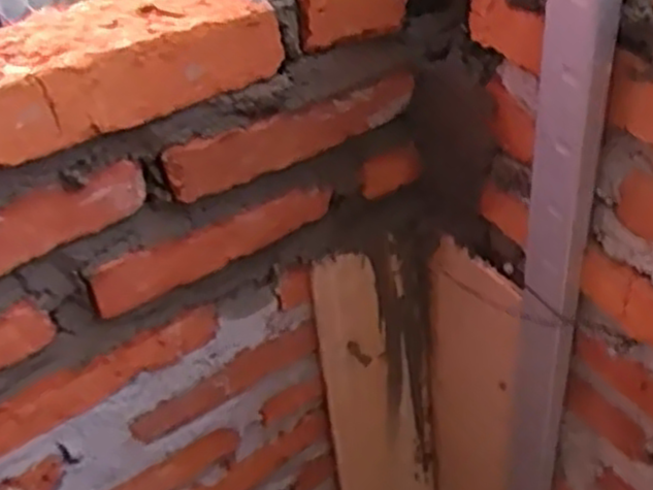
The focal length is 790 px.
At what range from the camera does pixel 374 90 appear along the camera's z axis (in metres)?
0.575

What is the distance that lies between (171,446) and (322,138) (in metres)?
0.300

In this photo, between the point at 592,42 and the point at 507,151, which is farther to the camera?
the point at 507,151

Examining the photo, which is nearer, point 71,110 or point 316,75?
point 71,110

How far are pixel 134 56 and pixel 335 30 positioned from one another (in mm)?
137

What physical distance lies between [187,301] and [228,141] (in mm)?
144

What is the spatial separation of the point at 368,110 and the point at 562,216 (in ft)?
0.561

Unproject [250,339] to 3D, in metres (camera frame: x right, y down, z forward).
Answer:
(-0.060, 0.076, 0.679)

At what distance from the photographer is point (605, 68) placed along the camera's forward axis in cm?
41.0

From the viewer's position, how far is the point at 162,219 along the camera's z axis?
0.565 meters

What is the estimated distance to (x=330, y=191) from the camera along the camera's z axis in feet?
2.059

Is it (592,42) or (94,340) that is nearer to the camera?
(592,42)

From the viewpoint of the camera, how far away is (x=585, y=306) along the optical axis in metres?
0.571

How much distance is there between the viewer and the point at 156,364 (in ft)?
2.106

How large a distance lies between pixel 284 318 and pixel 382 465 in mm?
301

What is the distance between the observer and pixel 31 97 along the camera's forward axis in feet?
1.505

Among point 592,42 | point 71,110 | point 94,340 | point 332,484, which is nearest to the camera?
point 592,42

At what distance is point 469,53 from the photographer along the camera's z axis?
0.554 meters

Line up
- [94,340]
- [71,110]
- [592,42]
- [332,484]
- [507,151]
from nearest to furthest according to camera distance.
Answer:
[592,42]
[71,110]
[507,151]
[94,340]
[332,484]

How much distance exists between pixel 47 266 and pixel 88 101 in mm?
119

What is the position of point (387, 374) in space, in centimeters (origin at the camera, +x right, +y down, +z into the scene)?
(6.3, 12.7, 80.4)

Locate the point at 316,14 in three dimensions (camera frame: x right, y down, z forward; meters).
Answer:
(-0.007, -0.154, 0.518)

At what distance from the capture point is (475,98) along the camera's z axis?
556mm
